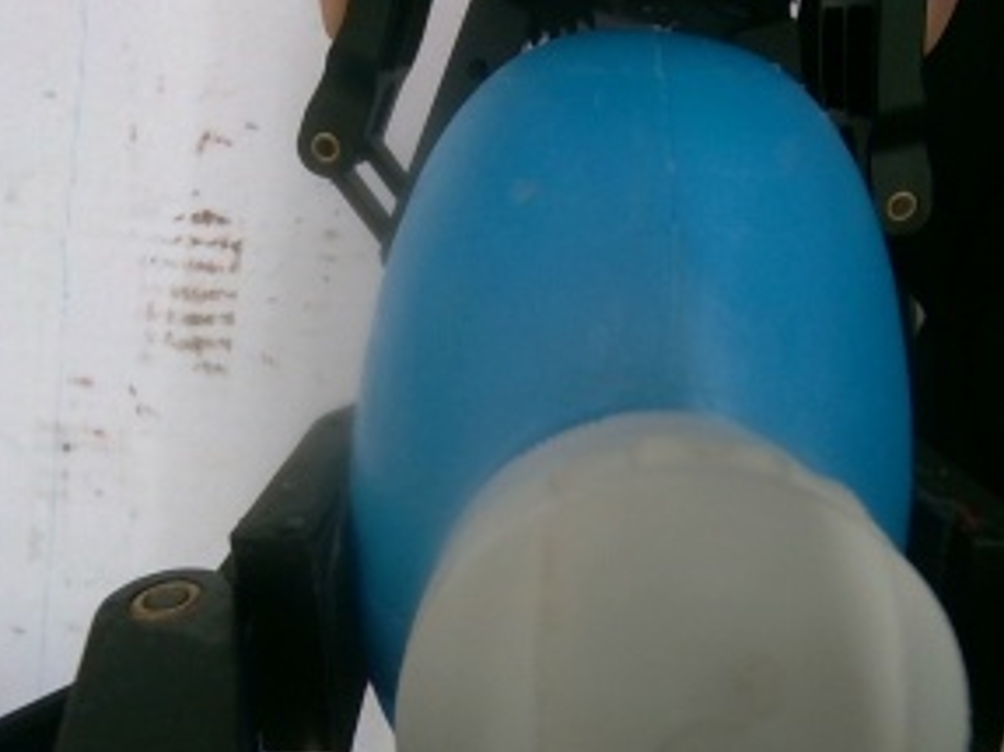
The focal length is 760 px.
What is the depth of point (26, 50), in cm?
32.6
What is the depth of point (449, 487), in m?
0.07
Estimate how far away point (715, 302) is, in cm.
6.3
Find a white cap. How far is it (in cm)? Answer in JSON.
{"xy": [683, 659], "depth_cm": 4.9}
